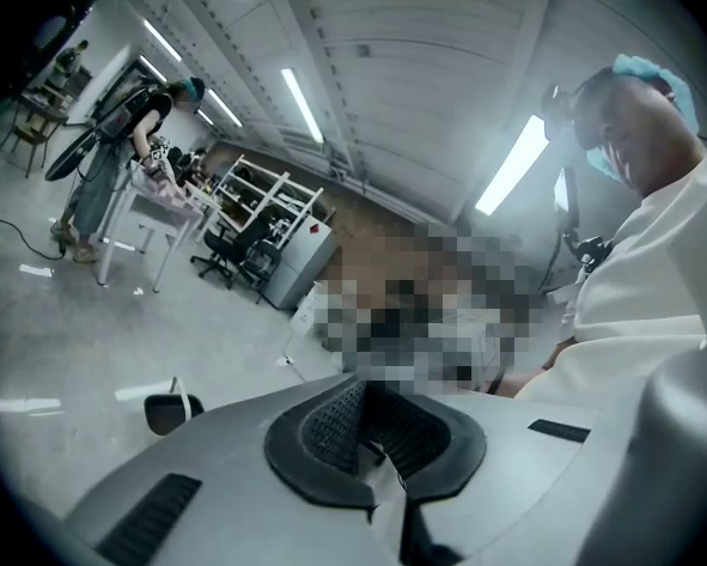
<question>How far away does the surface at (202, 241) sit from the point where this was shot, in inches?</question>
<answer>About 112.1 in from the camera.</answer>
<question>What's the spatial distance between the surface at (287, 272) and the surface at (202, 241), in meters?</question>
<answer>It comes to 1.933 m.</answer>
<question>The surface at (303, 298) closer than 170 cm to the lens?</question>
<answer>no</answer>
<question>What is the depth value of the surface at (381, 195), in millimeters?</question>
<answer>Looks like 2790 mm.</answer>
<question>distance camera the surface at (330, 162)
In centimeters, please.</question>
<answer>It's 309.5 cm away.</answer>
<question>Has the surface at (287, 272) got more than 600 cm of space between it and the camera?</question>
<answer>no</answer>
